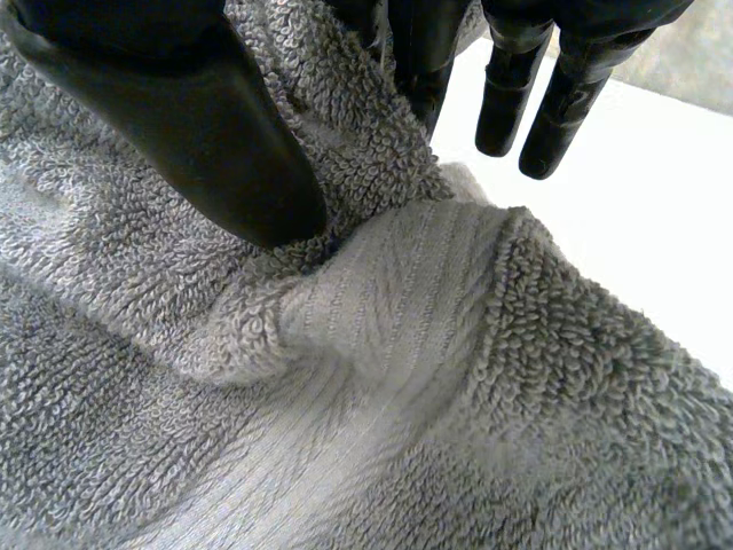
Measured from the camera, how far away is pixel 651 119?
0.489 meters

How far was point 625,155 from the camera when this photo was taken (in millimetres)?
415

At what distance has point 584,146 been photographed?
0.420 m

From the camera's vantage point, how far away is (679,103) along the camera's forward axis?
53.5 cm

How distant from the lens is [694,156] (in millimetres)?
426

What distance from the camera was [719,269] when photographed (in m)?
0.310

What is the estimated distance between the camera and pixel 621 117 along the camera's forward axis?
0.489 metres

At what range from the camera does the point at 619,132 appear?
453 millimetres

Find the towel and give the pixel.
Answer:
(401, 379)
